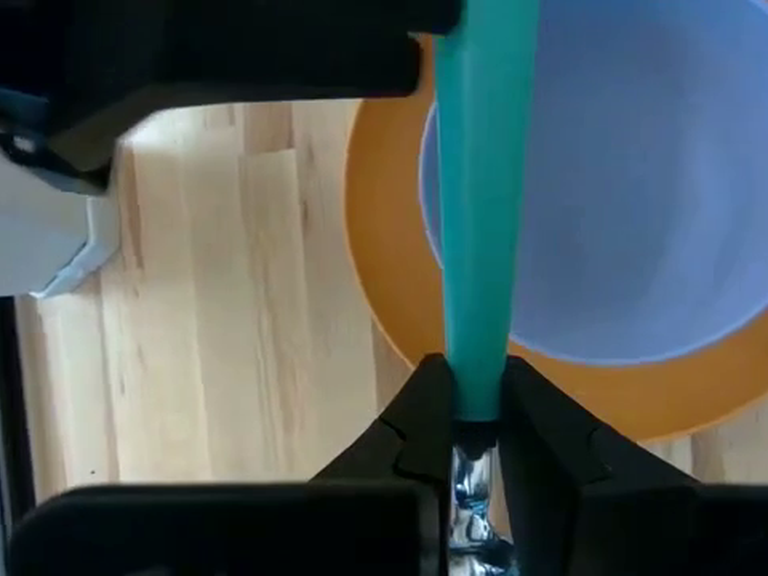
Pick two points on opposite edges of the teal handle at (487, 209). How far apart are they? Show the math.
Real span ≈ 1.3 cm
Opposite edges: (440, 205), (519, 212)
Span in the image = √((519 - 440)² + (212 - 205)²) = 79 px
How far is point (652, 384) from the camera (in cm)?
26.1
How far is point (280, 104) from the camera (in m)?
0.328
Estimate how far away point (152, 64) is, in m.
0.093
